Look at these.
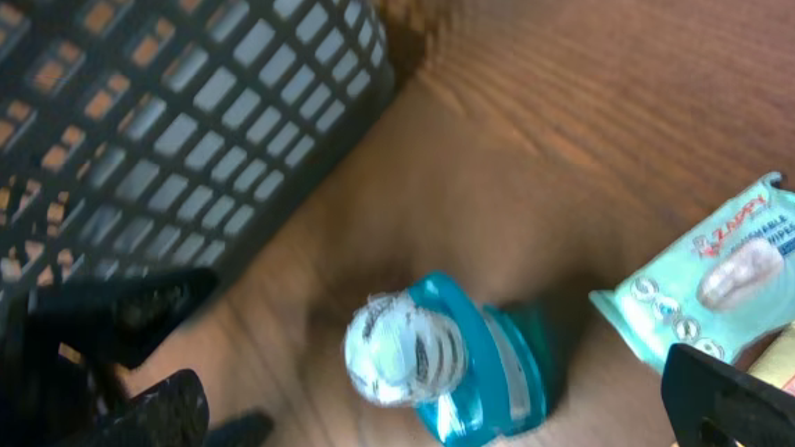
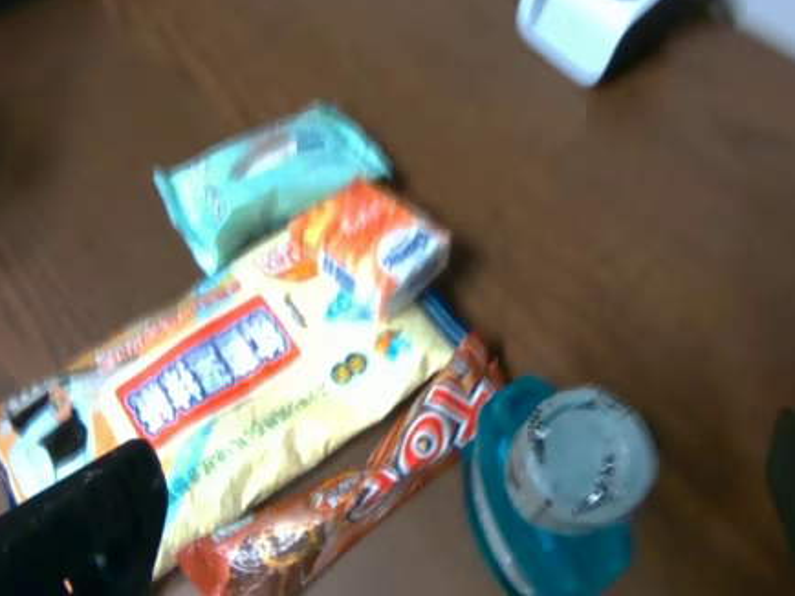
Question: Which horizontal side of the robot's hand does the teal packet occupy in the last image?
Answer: Left.

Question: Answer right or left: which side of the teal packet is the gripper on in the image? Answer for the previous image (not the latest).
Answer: Left.

